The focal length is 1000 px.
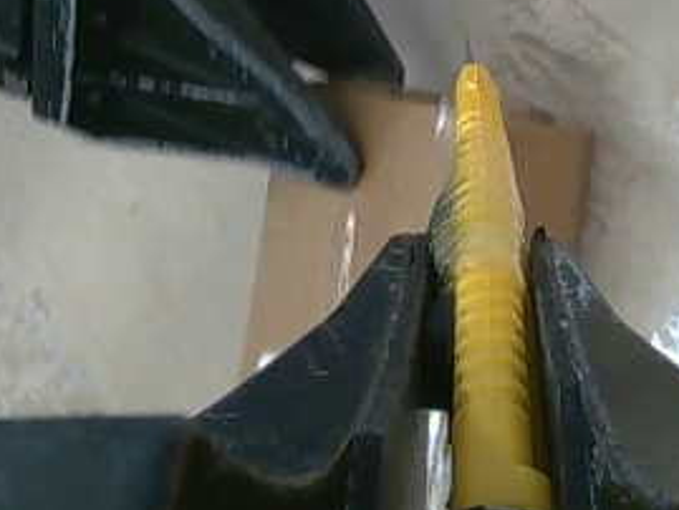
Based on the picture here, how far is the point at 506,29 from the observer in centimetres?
33.3

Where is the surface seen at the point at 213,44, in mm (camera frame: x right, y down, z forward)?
(-32, -54, 258)

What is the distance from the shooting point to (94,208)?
47.2cm

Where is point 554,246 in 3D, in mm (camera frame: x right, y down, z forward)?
(30, -1, 136)

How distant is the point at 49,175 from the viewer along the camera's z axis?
494 mm

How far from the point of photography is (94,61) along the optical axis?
263 millimetres

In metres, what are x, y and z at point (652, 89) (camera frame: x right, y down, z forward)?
(0.098, -0.051, 0.299)

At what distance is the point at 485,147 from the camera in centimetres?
15.3

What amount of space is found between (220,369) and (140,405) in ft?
0.17

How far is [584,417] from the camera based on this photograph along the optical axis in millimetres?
82

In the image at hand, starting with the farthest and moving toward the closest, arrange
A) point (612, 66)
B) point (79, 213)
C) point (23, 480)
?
point (79, 213) → point (612, 66) → point (23, 480)

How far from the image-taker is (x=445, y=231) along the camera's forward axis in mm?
138

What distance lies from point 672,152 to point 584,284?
0.633ft

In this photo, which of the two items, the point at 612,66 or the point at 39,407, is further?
the point at 39,407

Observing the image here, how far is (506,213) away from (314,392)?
0.06 m

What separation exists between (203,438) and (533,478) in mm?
60

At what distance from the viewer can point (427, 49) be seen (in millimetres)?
354

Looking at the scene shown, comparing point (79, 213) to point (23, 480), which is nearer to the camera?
point (23, 480)

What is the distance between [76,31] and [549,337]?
0.603ft

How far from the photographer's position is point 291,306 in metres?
0.29

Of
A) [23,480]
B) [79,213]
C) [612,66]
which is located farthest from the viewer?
[79,213]
